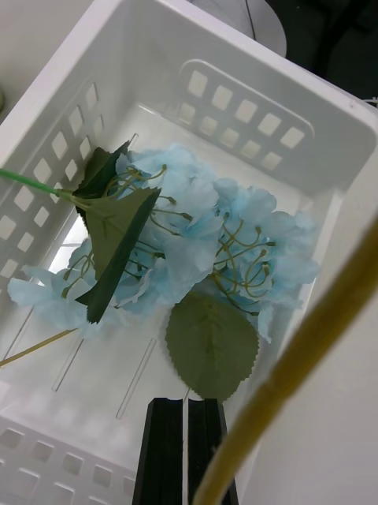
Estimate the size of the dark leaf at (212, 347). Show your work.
Actual span ≈ 9.1 cm
Opposite edges: (173, 308), (244, 379)
Span in the image = √((244 - 173)² + (379 - 308)²) = 100 px
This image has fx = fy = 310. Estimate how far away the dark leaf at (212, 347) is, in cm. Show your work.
Depth = focal length · actual span / span in the image = 310 · 9.1 / 100 = 28.2 cm
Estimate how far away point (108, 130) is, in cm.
30.9
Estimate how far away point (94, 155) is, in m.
0.30
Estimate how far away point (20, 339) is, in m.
0.27
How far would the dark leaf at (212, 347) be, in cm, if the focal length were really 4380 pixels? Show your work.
Depth = focal length · actual span / span in the image = 4380 · 9.1 / 100 = 398.6 cm
